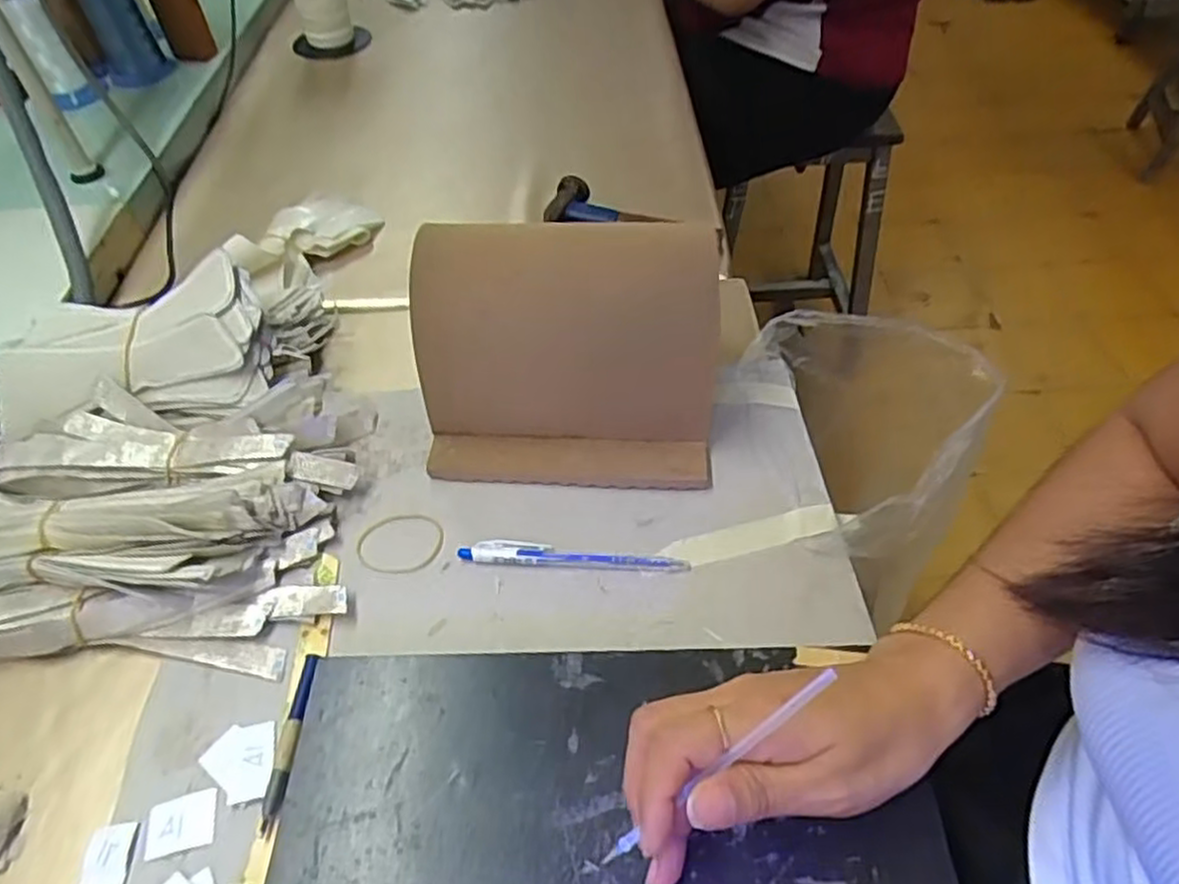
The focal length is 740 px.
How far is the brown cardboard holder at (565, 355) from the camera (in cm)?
47.3
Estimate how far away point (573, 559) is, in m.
0.443
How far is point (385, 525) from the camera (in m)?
0.464
